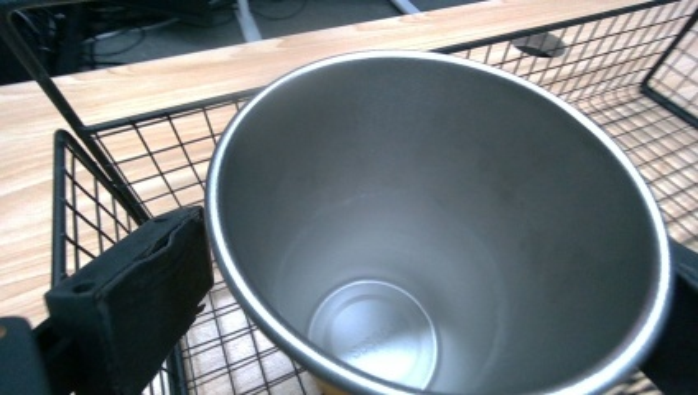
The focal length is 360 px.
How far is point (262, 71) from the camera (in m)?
0.281
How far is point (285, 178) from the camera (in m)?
0.102
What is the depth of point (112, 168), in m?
0.142
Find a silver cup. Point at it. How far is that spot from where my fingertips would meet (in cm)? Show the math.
Where the fingertips would meet: pixel (379, 221), depth ~ 11.4 cm
Silver cup: pixel (437, 227), depth ~ 12.8 cm
Forward = object depth - fingertip depth = 12.8 - 11.4 = 1.4 cm
Right of the fingertips ~ 2.2 cm
Down from the fingertips ~ 0.3 cm
Distance = sqrt(forward**2 + right**2 + down**2) = sqrt(1.4**2 + 2.2**2 + 0.3**2) = 2.6 cm
